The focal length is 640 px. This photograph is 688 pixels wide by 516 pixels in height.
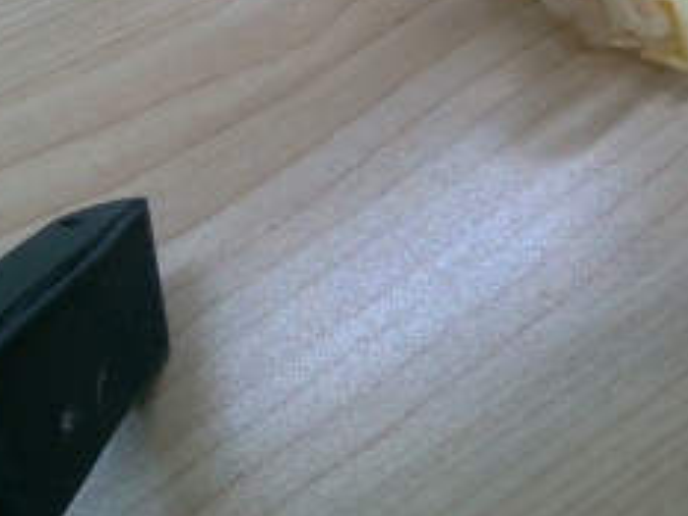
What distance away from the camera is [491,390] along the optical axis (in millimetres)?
95

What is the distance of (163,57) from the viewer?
122mm

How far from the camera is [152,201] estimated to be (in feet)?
0.36

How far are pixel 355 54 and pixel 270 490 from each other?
76mm

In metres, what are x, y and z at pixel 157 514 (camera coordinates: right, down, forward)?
(-0.025, 0.036, 0.093)

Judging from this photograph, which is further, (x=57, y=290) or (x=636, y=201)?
(x=636, y=201)

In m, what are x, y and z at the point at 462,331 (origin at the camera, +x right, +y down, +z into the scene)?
(0.018, 0.011, 0.098)

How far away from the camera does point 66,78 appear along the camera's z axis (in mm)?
122

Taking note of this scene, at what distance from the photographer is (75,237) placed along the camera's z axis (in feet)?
0.26

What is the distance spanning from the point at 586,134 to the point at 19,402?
9.2cm

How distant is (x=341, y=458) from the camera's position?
0.09m

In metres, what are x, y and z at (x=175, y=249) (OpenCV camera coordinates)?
(-0.027, -0.002, 0.107)

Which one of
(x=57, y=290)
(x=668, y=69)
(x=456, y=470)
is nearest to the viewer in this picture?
(x=57, y=290)

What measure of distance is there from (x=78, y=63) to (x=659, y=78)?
4.22 inches

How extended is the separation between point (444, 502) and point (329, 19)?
0.09 m

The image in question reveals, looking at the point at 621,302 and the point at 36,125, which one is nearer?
the point at 621,302

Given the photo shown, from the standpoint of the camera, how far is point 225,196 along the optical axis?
0.11m

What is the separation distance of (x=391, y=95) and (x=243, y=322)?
0.05 metres

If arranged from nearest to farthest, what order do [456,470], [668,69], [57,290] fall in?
[57,290] → [456,470] → [668,69]

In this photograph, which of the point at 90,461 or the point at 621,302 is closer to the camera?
the point at 90,461

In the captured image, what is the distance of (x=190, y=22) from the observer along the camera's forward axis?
124 millimetres

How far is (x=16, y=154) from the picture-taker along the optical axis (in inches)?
4.59
